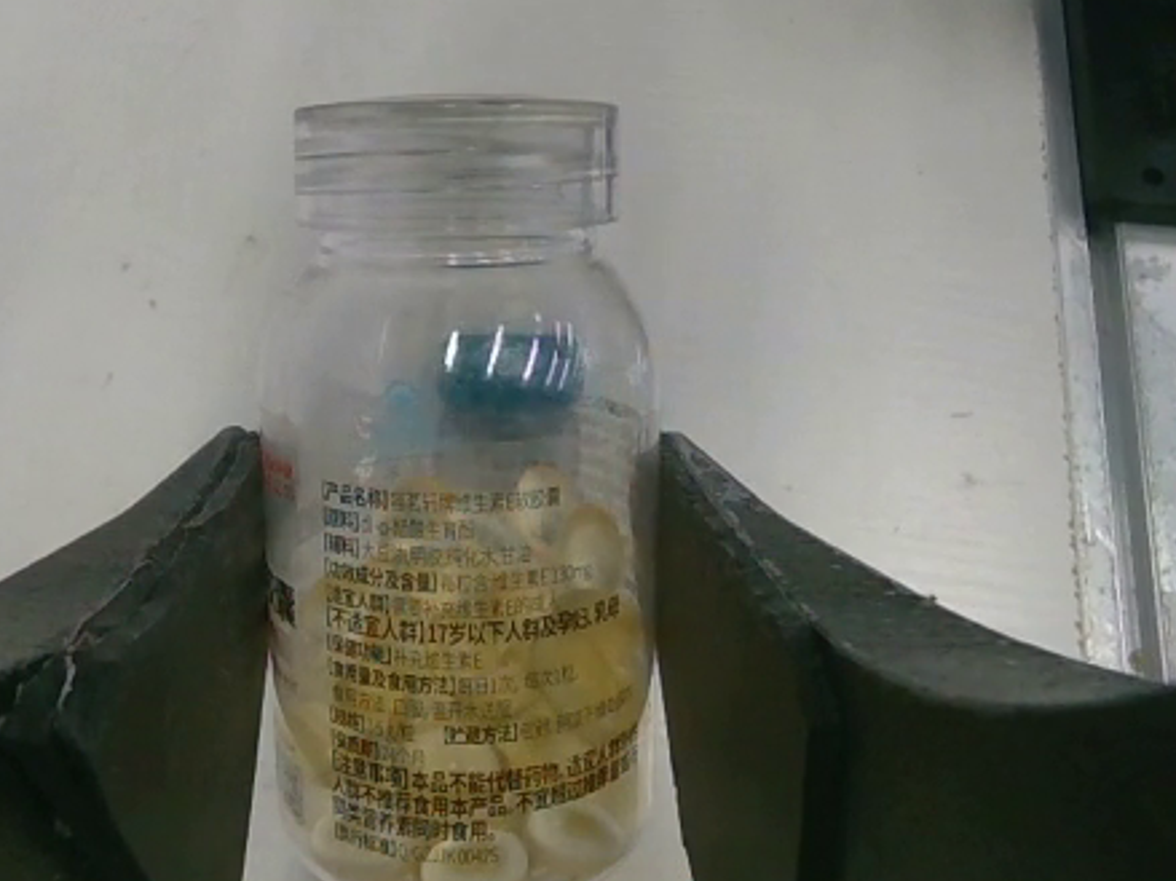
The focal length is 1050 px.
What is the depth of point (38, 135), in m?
0.349
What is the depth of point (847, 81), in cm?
33.0
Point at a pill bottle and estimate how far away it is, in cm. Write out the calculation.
Position in the image: (456, 360)
Edge pixels: (269, 508), (652, 508)
Size in the image = 652 - 269 = 383 px
Real size ≈ 4.6 cm
Distance from the camera = focal length · real size / size in the image = 1050 · 4.6 / 383 = 12.6 cm
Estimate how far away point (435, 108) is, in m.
0.116
